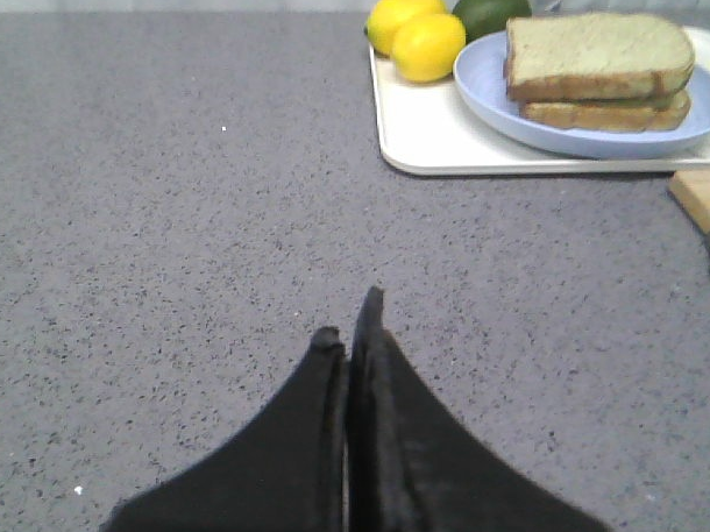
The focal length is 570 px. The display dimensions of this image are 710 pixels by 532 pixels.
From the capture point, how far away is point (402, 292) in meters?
0.344

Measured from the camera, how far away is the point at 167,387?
0.295 meters

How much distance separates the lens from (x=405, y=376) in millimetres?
97

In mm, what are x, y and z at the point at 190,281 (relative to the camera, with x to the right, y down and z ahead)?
(-101, 9, 353)

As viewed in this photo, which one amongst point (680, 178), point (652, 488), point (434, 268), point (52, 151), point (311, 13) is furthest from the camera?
point (311, 13)

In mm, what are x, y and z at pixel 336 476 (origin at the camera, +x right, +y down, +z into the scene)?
(-2, 29, 80)

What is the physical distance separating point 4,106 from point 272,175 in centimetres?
27.5

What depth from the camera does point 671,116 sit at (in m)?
0.456

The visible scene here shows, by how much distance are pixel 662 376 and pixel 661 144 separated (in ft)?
0.658

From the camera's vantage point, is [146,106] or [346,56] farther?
[346,56]

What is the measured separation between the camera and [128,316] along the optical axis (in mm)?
331

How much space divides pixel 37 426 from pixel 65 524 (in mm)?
55

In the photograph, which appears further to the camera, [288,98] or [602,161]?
[288,98]

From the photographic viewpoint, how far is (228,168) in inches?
17.59

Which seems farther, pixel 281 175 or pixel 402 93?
pixel 402 93

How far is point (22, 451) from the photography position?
0.270 m

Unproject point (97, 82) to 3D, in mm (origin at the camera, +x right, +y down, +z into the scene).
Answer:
(-251, -179, 555)

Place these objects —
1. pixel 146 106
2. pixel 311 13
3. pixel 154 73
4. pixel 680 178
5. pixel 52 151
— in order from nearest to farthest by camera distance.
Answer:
1. pixel 680 178
2. pixel 52 151
3. pixel 146 106
4. pixel 154 73
5. pixel 311 13

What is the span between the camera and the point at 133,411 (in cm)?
28.5

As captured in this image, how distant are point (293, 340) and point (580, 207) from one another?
9.12 inches

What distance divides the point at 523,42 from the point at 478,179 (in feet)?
0.493

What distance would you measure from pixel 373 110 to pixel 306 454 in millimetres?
478

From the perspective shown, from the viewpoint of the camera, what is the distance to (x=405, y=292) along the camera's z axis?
344 mm
